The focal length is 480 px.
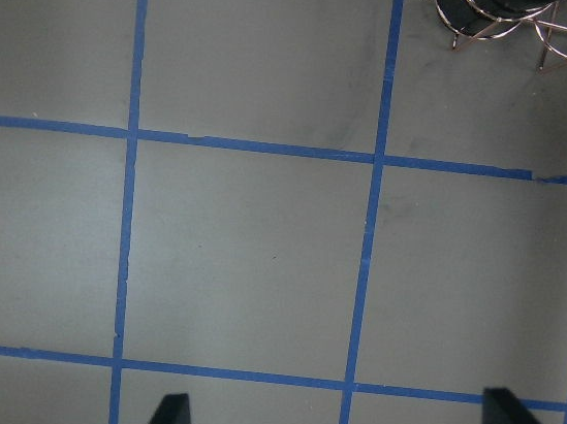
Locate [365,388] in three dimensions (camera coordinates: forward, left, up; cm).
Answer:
(49.7, -8.6, -18.7)

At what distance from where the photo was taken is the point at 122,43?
46.7 centimetres

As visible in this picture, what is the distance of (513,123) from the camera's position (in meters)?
0.460

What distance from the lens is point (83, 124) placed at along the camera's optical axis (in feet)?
1.565

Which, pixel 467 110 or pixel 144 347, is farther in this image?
pixel 144 347

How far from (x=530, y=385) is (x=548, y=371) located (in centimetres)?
2.4

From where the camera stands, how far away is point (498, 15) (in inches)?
13.59

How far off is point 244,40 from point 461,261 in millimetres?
306

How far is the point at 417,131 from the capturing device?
465mm

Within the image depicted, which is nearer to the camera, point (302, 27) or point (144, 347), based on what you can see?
point (302, 27)

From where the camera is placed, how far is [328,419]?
0.503 meters

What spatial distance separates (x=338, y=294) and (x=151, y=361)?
20.9 centimetres

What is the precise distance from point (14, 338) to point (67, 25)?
1.061 feet

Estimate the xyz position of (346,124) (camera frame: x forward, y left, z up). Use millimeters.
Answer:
(467, -62, 86)

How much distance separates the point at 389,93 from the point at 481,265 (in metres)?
0.197

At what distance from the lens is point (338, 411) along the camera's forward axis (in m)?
0.501

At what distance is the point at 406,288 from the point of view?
483 millimetres

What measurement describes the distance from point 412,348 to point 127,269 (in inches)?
12.01

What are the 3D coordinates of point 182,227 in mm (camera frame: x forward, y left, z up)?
(485, 102, -16)

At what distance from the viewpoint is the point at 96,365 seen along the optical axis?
1.661 ft

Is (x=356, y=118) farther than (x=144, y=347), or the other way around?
(x=144, y=347)
